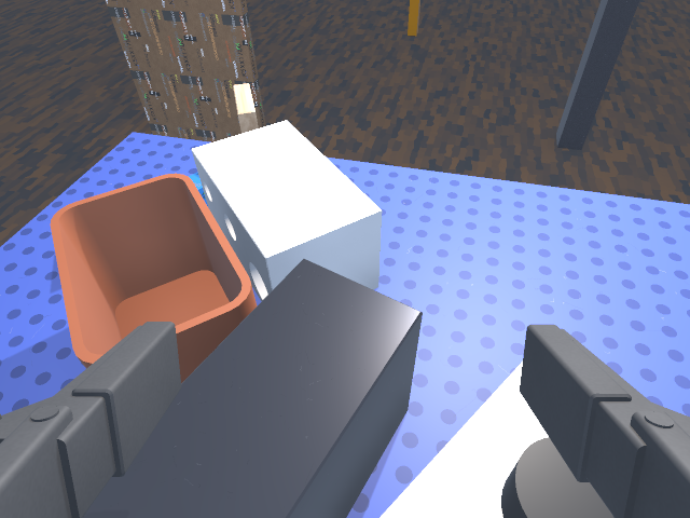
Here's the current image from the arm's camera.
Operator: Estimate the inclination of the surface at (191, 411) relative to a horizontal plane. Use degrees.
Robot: 0°
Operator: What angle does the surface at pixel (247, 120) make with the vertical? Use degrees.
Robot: 0°
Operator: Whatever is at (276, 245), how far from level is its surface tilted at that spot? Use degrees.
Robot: 0°
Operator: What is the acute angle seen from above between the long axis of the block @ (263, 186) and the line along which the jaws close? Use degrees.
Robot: 58°
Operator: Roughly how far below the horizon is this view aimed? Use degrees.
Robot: 45°
